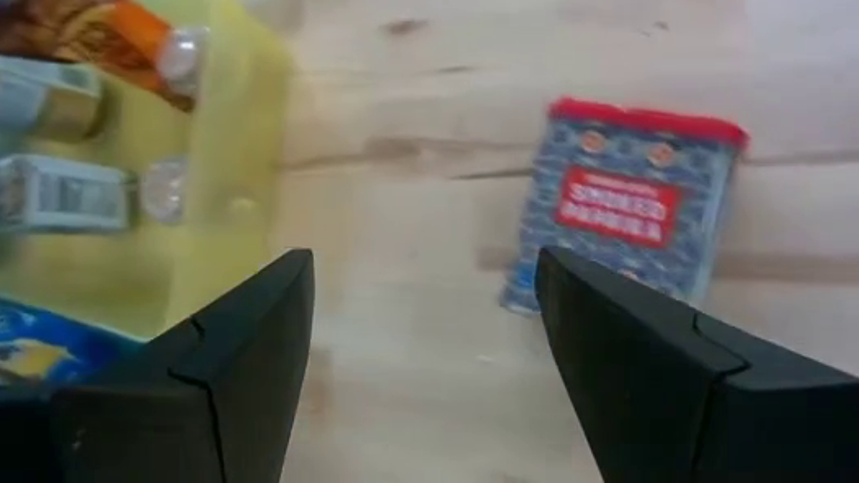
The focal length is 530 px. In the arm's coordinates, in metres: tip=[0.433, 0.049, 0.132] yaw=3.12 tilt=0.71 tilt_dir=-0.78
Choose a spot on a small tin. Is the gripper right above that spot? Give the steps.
Small tin: pixel (626, 206)
Spot straight below the gripper: (582, 258)
Gap right in the image ≈ 0.024 m
Gap up in the image ≈ 0.020 m
Image right, in the arm's axes = (cos(yaw), sin(yaw)) = (cos(3.12), sin(3.12)) = (-1.000, 0.022)
Image up, in the arm's axes = (-sin(yaw), cos(yaw)) = (-0.022, -1.000)
Move = gap right · image right + gap up · image up = 0.024 · (-1.000, 0.022) + 0.020 · (-0.022, -1.000) = (-0.024, -0.019) m
New position = tip + move = (0.433, 0.049) + (-0.024, -0.019) = (0.409, 0.030) m
Distance to move = √((-0.024)² + (-0.019)²) = 0.031 m
Lined up (within 0.02 m)? 0.031 ≥ 0.02, so no
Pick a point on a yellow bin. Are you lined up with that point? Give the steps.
Yellow bin: pixel (234, 141)
Spot straight below the gripper: (582, 258)
Gap right in the image ≈ -0.166 m
Gap up in the image ≈ 0.059 m
Image right, in the arm's axes = (cos(yaw), sin(yaw)) = (cos(3.12), sin(3.12)) = (-1.000, 0.022)
Image up, in the arm's axes = (-sin(yaw), cos(yaw)) = (-0.022, -1.000)
Move = gap right · image right + gap up · image up = -0.166 · (-1.000, 0.022) + 0.059 · (-0.022, -1.000) = (0.165, -0.063) m
New position = tip + move = (0.433, 0.049) + (0.165, -0.063) = (0.598, -0.014) m
Distance to move = √(0.165² + (-0.063)²) = 0.177 m
Lined up (within 0.02 m)? 0.177 ≥ 0.02, so no
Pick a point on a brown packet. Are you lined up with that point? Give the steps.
Brown packet: pixel (79, 10)
Spot straight below the gripper: (582, 258)
Gap right in the image ≈ -0.226 m
Gap up in the image ≈ 0.125 m
Image right, in the arm's axes = (cos(yaw), sin(yaw)) = (cos(3.12), sin(3.12)) = (-1.000, 0.022)
Image up, in the arm's axes = (-sin(yaw), cos(yaw)) = (-0.022, -1.000)
Move = gap right · image right + gap up · image up = -0.226 · (-1.000, 0.022) + 0.125 · (-0.022, -1.000) = (0.223, -0.130) m
New position = tip + move = (0.433, 0.049) + (0.223, -0.130) = (0.656, -0.081) m
Distance to move = √(0.223² + (-0.130)²) = 0.258 m
Lined up (within 0.02 m)? 0.258 ≥ 0.02, so no
